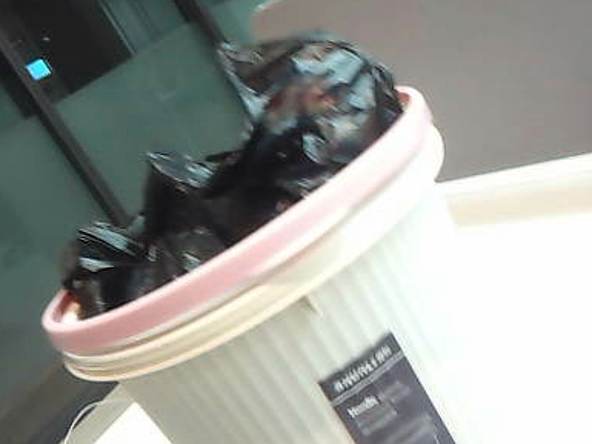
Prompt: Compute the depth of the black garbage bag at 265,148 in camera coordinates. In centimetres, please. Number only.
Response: 34.1

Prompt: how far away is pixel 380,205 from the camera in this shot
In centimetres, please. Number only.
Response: 31.9

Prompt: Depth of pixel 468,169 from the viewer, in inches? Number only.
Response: 35.8

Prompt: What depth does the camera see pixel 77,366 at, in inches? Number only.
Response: 14.0

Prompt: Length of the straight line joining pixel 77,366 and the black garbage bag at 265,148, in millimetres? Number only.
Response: 146

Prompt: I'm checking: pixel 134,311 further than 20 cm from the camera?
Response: Yes

